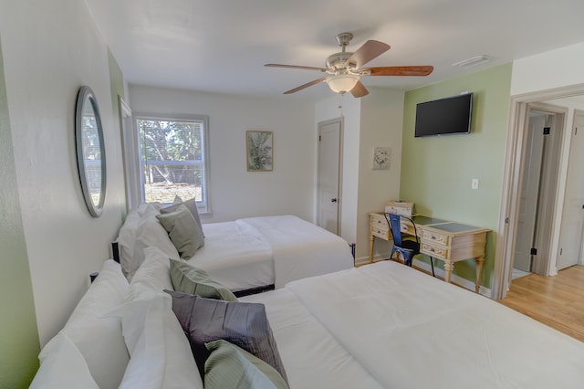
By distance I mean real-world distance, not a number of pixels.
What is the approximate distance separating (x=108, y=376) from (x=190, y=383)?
29 centimetres

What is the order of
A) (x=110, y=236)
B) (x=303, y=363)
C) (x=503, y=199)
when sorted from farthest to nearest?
(x=503, y=199), (x=110, y=236), (x=303, y=363)

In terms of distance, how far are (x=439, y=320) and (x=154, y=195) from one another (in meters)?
3.68

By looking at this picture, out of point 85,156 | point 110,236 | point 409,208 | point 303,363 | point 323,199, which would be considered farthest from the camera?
point 323,199

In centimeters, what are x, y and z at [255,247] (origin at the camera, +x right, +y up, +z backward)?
(-35, -50, -258)

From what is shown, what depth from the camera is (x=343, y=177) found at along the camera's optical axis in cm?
405

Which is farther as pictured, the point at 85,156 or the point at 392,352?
the point at 85,156

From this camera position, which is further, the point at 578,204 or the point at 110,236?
the point at 578,204

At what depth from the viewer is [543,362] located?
3.64 feet

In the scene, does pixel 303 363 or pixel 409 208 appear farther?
pixel 409 208

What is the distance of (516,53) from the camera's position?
2471mm

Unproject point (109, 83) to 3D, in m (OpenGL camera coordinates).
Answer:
(-1.53, 0.93, -2.29)

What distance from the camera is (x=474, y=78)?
9.91 ft

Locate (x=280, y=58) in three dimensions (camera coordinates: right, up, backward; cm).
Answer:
(-11, 130, -261)

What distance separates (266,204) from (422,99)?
270 centimetres

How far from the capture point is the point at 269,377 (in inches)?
30.5

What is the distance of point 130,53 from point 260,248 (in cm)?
214

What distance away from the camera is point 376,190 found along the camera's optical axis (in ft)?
12.7

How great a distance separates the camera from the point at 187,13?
1.80 meters

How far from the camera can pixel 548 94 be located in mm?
2438

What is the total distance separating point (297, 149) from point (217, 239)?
2339 millimetres

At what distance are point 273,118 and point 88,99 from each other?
3042mm

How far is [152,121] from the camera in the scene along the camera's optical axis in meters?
3.71
